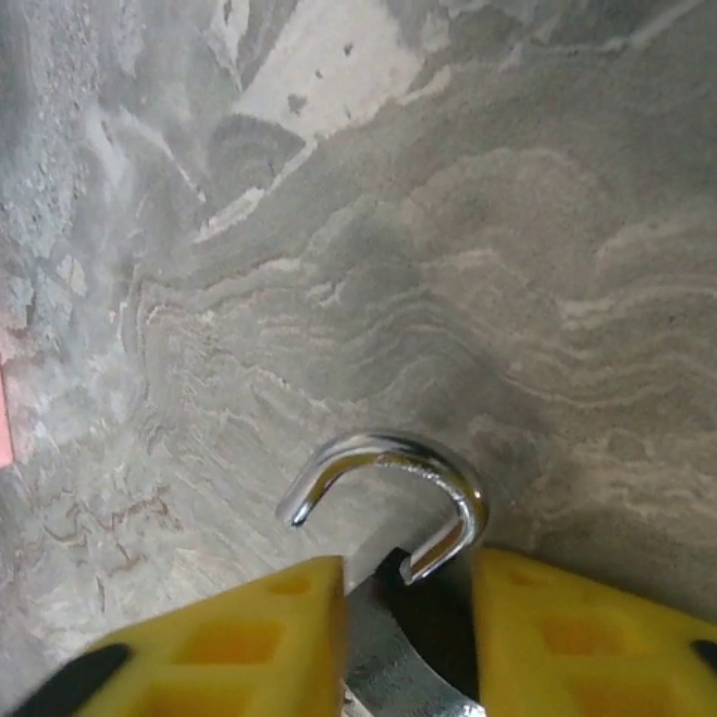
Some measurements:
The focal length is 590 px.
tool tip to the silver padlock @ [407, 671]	14 millimeters.
